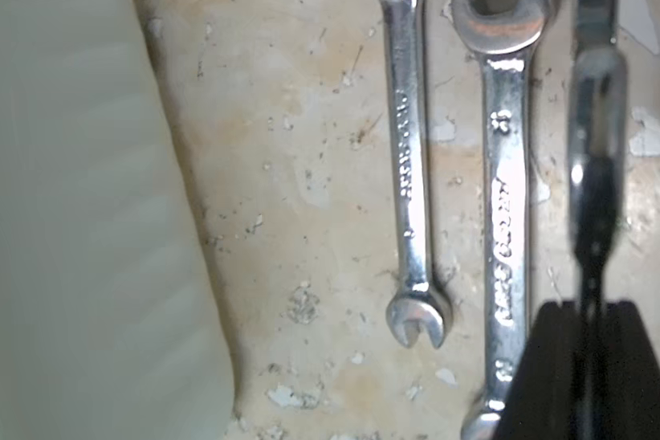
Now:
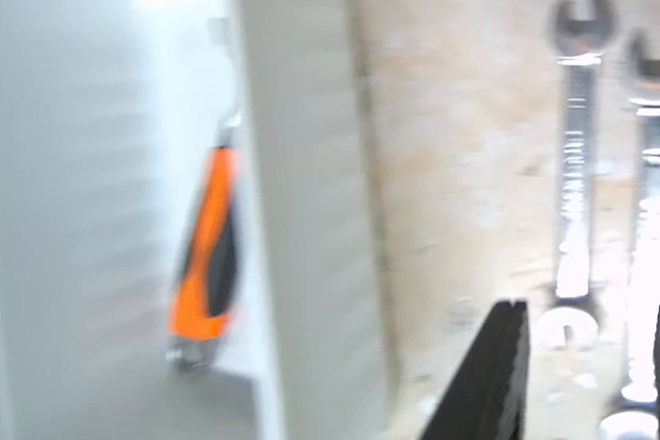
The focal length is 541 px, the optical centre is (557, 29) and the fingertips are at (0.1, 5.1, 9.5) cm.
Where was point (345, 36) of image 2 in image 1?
out of view
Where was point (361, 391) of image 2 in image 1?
[189, 388]
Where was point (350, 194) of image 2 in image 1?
[143, 169]
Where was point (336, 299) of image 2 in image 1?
[137, 292]
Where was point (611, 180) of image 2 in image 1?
[455, 148]
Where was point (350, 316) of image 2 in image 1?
[160, 310]
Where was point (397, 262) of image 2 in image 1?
[224, 243]
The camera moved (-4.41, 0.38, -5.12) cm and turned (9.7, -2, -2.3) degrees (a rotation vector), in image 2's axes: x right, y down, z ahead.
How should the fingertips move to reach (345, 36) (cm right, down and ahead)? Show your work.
In image 1: out of view, so can't triangulate
Estimated depth ~ 22.3 cm
Right of the camera = (x - centre x) * depth / focal length = (345 - 557) * 22.3 / 541 = -8.7 cm
Down from the camera = (y - centre y) * depth / focal length = (36 - 29) * 22.3 / 541 = 0.3 cm
From the fingertips = (right, down, depth) - fingertips = (-8.7, 0.3, 22.3) - (0.1, 5.1, 9.5) = (-8.8, -4.8, 12.8) cm
Between the fingers? no
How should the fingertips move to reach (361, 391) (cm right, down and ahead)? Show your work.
In image 1: (189, 388)
Lens distortion: small
Corrected for the turn = (189, 388) rotated by (-9.7, 2, 2.3) degrees = (150, 509)
Disparity in x = 150 - 361 = -211 px
Pixels from centre = 150 - 557 = -407 px
Depth = (focal length * move right - pixels from centre * move ahead) / disparity = (541 * (-4.41) - (-407) * (-5.12)) / (-211) = (-2385.81 - 2083.84) / (-211) = -4469.65 / (-211) = 21.2 cm
Right of the camera ~ -7.7 cm
Down from the camera ~ 13.3 cm
From the fingertips = (right, down, depth) - fingertips = (-7.7, 13.3, 21.2) - (0.1, 5.1, 9.5) = (-7.8, 8.2, 11.7) cm
Between the fingers? no
